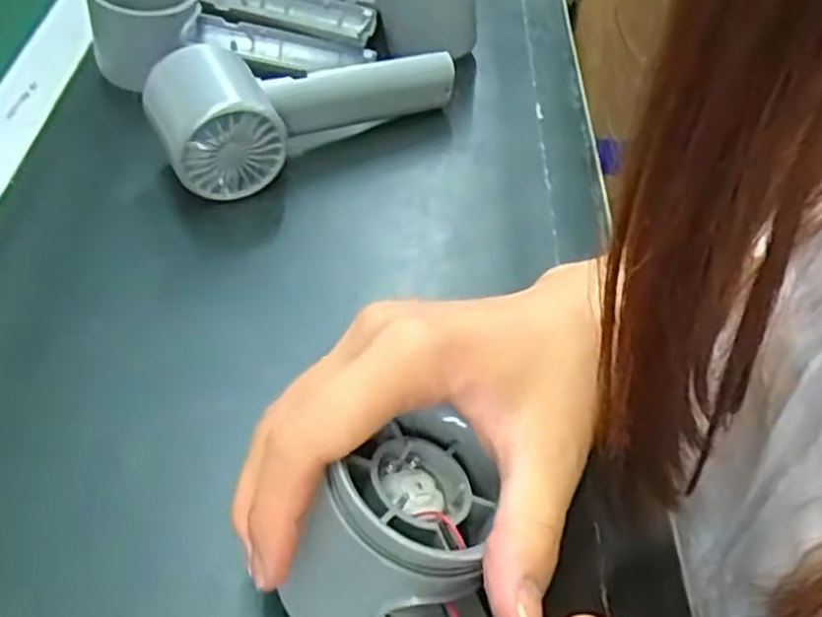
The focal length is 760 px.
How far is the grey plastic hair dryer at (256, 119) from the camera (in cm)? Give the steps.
Edge pixels: (142, 90), (451, 99)
True size ~ 15.8 cm
Size in the image = sqrt((451 - 142)**2 + (99 - 90)**2) = 309 px
Distance from the camera = focal length * true size / size in the image = 760 * 15.8 / 309 = 38.9 cm
